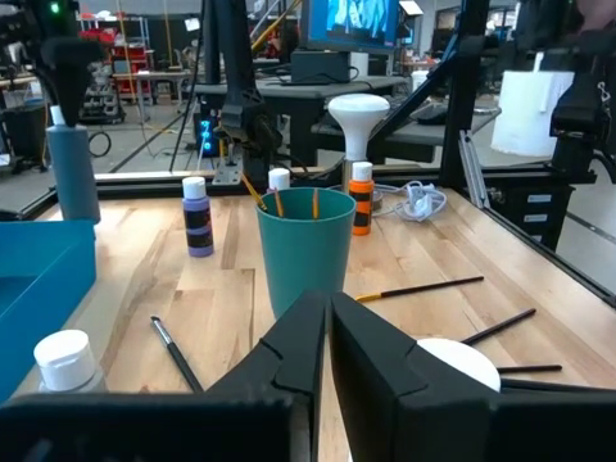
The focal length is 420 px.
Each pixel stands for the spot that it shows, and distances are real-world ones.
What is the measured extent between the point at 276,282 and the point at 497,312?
22.9cm

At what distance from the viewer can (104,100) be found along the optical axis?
14.347ft

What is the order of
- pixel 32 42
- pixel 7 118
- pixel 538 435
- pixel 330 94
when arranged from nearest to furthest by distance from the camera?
pixel 538 435, pixel 32 42, pixel 330 94, pixel 7 118

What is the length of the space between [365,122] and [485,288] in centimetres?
30.4

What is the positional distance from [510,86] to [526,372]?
12.197ft

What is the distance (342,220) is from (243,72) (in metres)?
0.42

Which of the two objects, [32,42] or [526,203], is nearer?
[32,42]

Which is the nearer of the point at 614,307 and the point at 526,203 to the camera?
the point at 614,307

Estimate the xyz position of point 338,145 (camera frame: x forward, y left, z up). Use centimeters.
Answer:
(100.9, -7.1, 20.6)

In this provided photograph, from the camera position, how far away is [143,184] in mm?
770

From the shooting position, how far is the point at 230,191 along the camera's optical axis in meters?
0.75

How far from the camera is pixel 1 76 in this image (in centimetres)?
340.6

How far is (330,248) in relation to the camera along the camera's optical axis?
344mm

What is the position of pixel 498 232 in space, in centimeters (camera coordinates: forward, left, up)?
(59.1, -26.4, -0.3)

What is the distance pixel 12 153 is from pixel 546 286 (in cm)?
418.5

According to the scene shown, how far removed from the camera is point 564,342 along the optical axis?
0.39 metres

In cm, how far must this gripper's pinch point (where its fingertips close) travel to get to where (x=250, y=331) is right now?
30.5

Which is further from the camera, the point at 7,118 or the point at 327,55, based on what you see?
the point at 7,118

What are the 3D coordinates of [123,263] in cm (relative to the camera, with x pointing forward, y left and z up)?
(51.4, 23.4, -4.1)

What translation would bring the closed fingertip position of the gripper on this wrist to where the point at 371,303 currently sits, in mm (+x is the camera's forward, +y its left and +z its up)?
(328, -61, -56)

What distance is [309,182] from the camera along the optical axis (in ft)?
2.60

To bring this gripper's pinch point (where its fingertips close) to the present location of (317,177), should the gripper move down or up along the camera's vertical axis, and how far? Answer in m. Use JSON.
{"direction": "up", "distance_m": 0.122}

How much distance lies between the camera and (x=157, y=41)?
3982 millimetres

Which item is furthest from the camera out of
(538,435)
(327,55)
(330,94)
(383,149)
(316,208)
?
(327,55)

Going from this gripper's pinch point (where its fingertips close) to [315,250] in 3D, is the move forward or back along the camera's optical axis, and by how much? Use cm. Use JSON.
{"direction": "forward", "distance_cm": 23.1}

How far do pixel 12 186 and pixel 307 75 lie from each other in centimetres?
302.6

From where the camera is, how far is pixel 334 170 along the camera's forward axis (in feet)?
2.65
